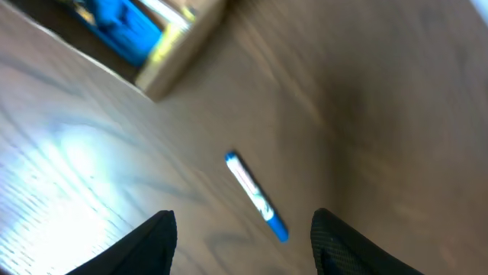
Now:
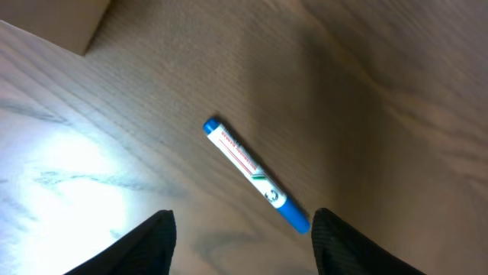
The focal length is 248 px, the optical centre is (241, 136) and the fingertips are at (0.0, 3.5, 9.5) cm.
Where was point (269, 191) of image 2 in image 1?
[263, 207]
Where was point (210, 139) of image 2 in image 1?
[227, 165]
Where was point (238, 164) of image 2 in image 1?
[244, 185]
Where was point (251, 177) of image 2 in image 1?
[251, 195]
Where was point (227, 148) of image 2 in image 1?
[238, 173]
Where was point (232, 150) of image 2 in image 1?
[241, 175]
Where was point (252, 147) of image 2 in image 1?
[255, 175]
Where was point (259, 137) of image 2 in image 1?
[261, 169]
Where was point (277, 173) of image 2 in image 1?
[270, 195]
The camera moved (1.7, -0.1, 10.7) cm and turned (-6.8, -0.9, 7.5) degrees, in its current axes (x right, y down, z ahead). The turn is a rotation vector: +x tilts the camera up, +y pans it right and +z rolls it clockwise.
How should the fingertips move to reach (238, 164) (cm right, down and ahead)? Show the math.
Match in image 1: (244, 185)
Lens distortion: small
Without the rotation = (244, 185) rotated by (6.8, 0.9, -7.5) degrees = (252, 154)
Parallax in x = 252 - 238 = 14 px
Pixels from centre = 252 - 241 = 11 px
Depth = (focal length × move right - pixels from centre × move ahead) / parallax = (248 × 1.7 - 11 × 10.7) / 14 = (421.6 - 117.7) / 14 = 303.9 / 14 = 21.7 cm
Right of the camera = (x - centre x) × depth / focal length = (238 - 241) × 21.7 / 248 = -0.3 cm
Down from the camera = (y - centre y) × depth / focal length = (164 - 136) × 21.7 / 248 = 2.5 cm
From the fingertips = (right, down, depth) - fingertips = (-0.3, 2.5, 21.7) - (0.0, 3.5, 9.5) = (-0.3, -1.0, 12.2) cm
If I closed now, would that point be between the fingertips? no
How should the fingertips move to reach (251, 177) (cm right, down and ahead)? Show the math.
Match in image 1: (251, 195)
Lens distortion: small
Without the rotation = (251, 195) rotated by (6.8, 0.9, -7.5) degrees = (260, 163)
Parallax in y = 163 - 177 = -14 px
Pixels from centre = 163 - 136 = 27 px
Depth = (focal length × move down - pixels from centre × move ahead) / parallax = (248 × (-0.1) - 27 × 10.7) / (-14) = (-24.8 - 288.9) / (-14) = -313.7 / (-14) = 22.4 cm
Right of the camera = (x - centre x) × depth / focal length = (251 - 241) × 22.4 / 248 = 0.9 cm
Down from the camera = (y - centre y) × depth / focal length = (177 - 136) × 22.4 / 248 = 3.7 cm
From the fingertips = (right, down, depth) - fingertips = (0.9, 3.7, 22.4) - (0.0, 3.5, 9.5) = (0.9, 0.2, 12.9) cm
If I closed now, would that point be between the fingertips? no
